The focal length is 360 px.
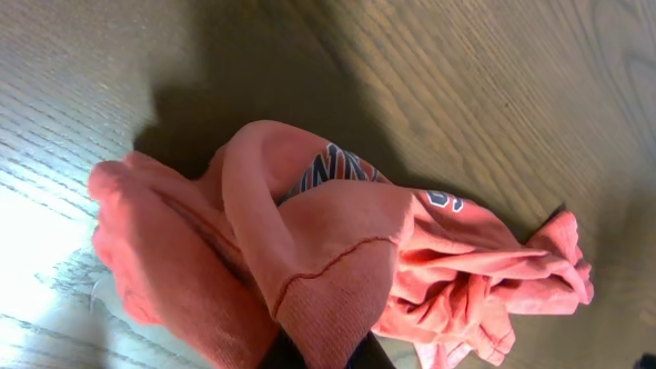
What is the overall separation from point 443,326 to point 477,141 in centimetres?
19.5

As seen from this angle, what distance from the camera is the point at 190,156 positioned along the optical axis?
246mm

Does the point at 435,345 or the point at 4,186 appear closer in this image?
the point at 4,186

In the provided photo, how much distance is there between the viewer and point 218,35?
237mm

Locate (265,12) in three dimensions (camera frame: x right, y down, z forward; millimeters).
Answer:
(-43, -118, 247)

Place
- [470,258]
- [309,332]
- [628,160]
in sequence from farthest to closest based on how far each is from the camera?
[628,160]
[470,258]
[309,332]

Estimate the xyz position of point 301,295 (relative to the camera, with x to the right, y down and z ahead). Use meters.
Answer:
(-0.006, 0.026, 0.084)

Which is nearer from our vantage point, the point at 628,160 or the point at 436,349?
the point at 436,349

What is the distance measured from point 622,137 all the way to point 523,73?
23.2cm

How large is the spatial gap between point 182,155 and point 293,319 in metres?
0.197

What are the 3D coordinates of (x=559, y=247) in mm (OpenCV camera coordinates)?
(288, 78, 446)

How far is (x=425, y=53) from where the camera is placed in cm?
31.4

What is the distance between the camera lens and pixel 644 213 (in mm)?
571

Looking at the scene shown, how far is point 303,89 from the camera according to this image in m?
0.272

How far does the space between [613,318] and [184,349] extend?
2.272ft

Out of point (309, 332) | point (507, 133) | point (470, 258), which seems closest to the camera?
point (309, 332)

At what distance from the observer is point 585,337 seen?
0.584 metres

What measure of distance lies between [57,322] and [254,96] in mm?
201

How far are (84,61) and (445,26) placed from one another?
0.907 ft

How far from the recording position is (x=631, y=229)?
1.848ft

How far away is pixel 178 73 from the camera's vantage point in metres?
0.232

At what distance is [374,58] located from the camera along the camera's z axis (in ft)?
0.960

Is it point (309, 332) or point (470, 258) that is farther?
point (470, 258)
